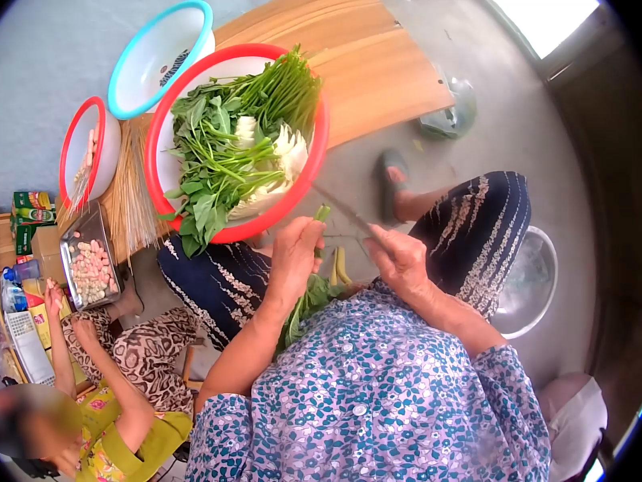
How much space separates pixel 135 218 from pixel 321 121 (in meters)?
0.583

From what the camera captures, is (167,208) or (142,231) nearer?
(167,208)

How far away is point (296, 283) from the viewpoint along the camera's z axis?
0.300m

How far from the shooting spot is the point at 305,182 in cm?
35.2

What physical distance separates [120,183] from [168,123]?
32.1 centimetres

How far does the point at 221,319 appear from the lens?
38.6 centimetres

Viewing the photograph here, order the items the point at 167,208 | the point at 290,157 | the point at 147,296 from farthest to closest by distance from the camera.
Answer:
the point at 147,296 > the point at 167,208 > the point at 290,157

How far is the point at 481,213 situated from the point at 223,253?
0.459 meters

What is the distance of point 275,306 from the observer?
29.0cm

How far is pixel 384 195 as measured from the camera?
0.700 m

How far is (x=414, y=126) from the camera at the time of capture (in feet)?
2.304

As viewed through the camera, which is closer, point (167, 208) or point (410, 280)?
point (410, 280)

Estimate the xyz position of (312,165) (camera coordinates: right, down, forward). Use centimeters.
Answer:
(-1.2, -11.0, 34.9)

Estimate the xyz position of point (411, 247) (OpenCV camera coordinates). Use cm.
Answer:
(11.4, 0.9, 29.8)

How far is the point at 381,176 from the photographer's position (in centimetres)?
69.5

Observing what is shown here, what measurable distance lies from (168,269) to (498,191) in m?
0.562

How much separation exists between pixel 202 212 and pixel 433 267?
38.9 cm

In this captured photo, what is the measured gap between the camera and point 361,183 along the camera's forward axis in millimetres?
750

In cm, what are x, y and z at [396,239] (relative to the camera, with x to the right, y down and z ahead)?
(9.8, -0.2, 30.9)

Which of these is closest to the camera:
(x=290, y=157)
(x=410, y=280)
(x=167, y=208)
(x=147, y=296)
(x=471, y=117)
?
(x=410, y=280)

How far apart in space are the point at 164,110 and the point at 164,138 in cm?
6.2

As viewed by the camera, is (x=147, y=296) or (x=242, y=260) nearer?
(x=242, y=260)

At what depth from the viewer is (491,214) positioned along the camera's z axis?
30.9 centimetres
